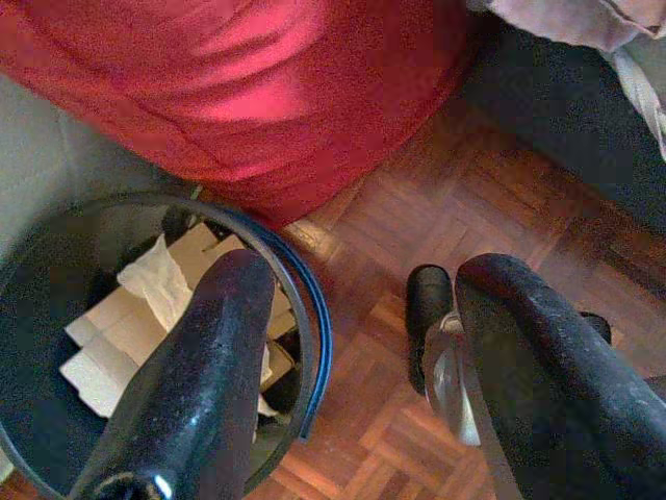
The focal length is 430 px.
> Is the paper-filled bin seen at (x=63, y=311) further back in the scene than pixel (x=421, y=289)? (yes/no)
no
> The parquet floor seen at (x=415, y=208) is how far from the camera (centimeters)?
About 64.5 centimeters from the camera.
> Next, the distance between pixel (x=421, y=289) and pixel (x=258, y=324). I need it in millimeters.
About 561 millimeters, straight-line.
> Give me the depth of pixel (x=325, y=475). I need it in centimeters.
Somewhere near 65.6 centimeters.
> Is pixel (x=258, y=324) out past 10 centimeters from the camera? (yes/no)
no
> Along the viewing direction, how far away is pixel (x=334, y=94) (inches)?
I'd estimate 14.4 inches.
